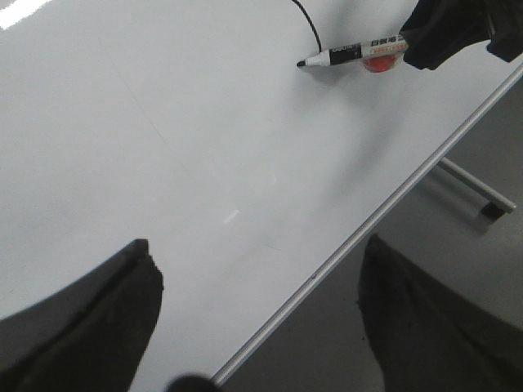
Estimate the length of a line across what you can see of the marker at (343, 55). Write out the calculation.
Real size ~ 9.7 cm
Edge pixels: (296, 65), (406, 42)
Size in pixels = sqrt((406 - 296)**2 + (65 - 42)**2) = 112 px
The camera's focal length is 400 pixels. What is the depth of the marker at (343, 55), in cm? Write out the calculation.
Distance from the camera = focal length * real size / size in pixels = 400 * 9.7 / 112 = 34.6 cm
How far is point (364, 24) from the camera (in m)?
0.406
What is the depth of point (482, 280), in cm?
111.2
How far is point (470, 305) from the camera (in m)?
0.079
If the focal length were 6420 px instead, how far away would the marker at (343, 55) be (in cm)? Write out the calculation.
Distance from the camera = focal length * real size / size in pixels = 6420 * 9.7 / 112 = 556.0 cm
